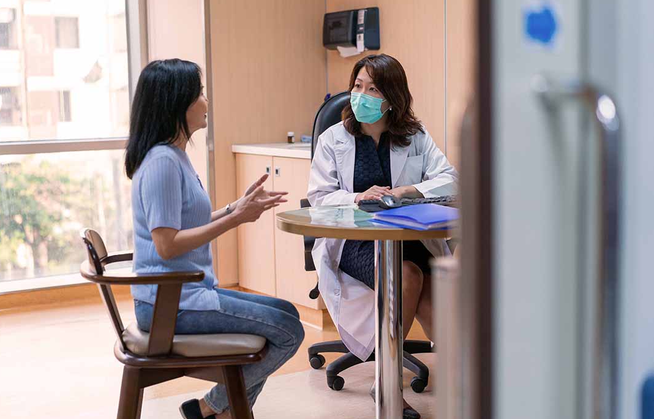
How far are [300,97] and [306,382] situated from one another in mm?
2023

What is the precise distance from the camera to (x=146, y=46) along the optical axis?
15.2 feet

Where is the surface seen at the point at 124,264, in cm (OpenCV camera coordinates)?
(-121, 33, 471)

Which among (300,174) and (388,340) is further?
(300,174)

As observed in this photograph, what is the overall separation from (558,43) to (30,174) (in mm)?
4269

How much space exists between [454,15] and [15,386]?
2484 mm

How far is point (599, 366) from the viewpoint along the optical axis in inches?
21.8

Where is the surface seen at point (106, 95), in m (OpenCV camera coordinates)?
(-1.29, -0.67, 4.65)

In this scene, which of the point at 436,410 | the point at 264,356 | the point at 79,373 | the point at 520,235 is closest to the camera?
the point at 520,235

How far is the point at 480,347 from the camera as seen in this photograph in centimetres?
53

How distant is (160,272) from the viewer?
2059mm

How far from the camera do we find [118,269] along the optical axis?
15.3 ft

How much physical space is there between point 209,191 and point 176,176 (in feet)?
7.58

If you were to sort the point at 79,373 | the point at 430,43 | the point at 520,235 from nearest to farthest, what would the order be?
the point at 520,235 < the point at 79,373 < the point at 430,43

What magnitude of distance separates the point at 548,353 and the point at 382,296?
1.81 meters

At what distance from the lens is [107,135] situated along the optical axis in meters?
4.66

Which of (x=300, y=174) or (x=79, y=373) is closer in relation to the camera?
(x=79, y=373)

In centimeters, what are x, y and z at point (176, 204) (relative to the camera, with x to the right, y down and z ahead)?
(-39, -1, 204)

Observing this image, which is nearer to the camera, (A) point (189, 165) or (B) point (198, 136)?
(A) point (189, 165)

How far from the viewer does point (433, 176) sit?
9.35 ft

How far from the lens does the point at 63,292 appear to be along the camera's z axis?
444 cm

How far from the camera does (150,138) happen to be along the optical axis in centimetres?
216

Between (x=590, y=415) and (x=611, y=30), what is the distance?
0.87ft
